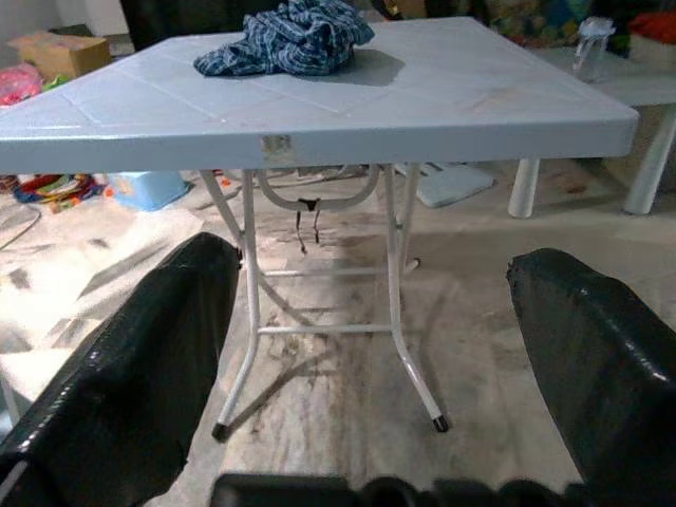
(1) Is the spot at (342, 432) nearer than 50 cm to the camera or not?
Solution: No
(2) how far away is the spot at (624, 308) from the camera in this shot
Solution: The spot at (624, 308) sits about 7.0 cm away.
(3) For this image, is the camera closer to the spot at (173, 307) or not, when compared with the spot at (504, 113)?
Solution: Yes
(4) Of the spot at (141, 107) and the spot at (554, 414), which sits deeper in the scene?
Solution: The spot at (141, 107) is deeper.
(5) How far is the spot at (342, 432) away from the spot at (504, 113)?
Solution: Around 76.7 cm, point to point.
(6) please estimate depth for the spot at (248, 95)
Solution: 52.8 cm or so.
